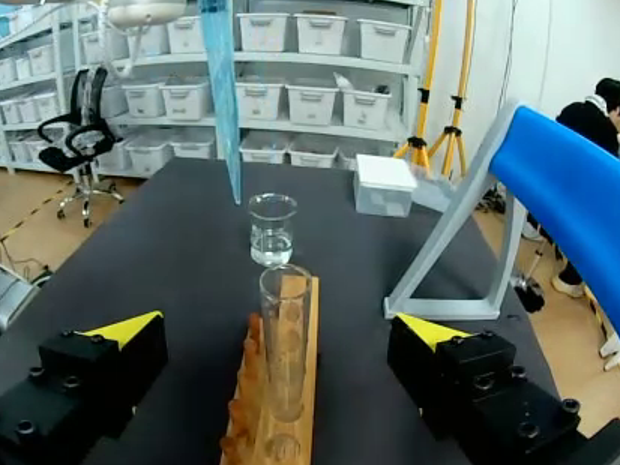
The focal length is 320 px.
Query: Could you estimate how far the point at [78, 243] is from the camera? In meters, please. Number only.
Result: 1.517
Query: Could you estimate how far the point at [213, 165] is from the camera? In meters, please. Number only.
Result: 0.700
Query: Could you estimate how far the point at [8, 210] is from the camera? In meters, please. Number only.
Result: 1.676
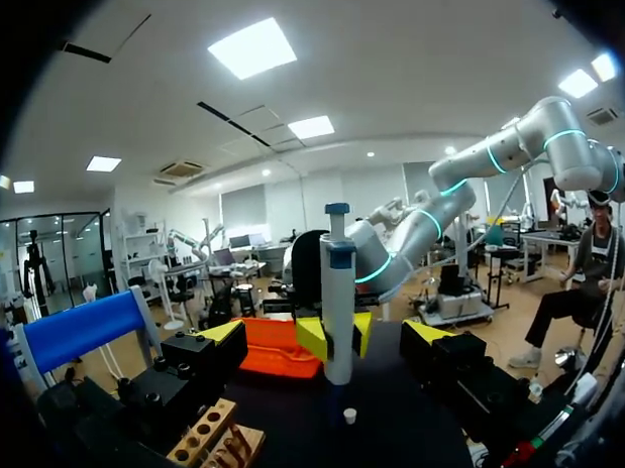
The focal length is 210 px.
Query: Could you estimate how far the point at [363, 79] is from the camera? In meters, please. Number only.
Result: 1.808
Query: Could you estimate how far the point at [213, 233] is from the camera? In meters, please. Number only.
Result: 3.302
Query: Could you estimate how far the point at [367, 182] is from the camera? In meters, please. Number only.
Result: 5.015
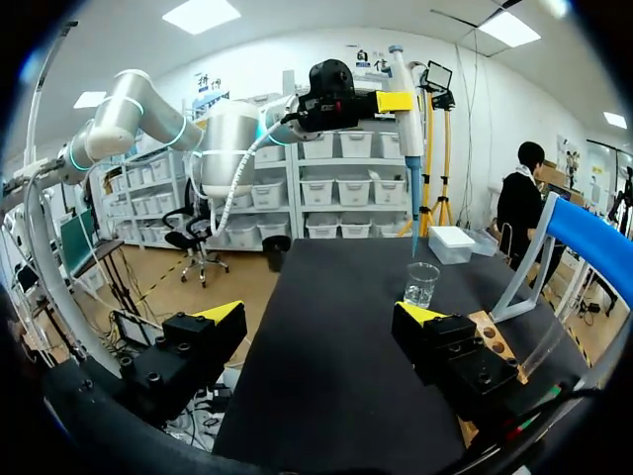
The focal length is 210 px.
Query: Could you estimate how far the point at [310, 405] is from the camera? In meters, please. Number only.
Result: 0.210
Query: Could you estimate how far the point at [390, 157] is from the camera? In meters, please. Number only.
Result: 1.671
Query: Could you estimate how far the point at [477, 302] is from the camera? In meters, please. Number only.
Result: 0.350
